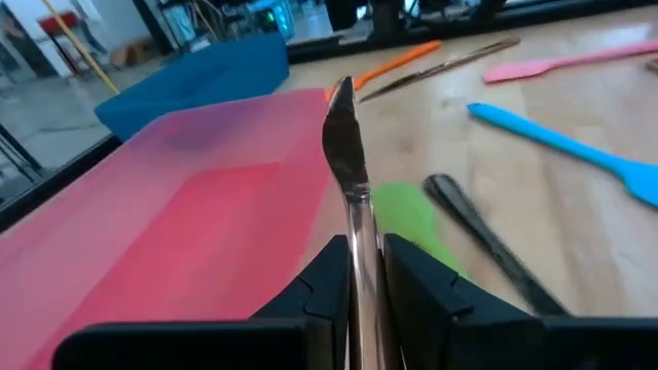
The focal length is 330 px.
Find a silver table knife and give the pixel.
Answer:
[345,154]

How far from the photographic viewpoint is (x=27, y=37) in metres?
5.452

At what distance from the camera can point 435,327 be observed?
0.063m

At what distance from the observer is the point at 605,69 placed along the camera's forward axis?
0.326 m

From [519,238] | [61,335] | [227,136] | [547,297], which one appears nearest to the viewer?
[547,297]

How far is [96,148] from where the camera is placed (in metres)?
0.485

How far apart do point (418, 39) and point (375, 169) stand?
331mm

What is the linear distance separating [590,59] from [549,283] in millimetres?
299

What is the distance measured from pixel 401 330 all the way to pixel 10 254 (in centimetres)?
29.5

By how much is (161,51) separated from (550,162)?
258.94 inches

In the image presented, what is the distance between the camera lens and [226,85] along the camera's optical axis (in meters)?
0.422

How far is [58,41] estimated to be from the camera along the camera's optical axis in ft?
18.698

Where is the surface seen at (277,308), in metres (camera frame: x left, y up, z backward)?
(0.010, -0.022, -0.062)

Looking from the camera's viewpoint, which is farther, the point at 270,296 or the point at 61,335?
the point at 61,335

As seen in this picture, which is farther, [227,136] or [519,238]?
[227,136]

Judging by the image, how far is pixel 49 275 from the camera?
25.6 centimetres

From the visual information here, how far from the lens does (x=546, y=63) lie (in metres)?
0.359

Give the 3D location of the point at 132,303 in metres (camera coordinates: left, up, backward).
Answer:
(0.142, -0.082, -0.235)

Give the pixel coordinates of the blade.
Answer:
(341, 134)
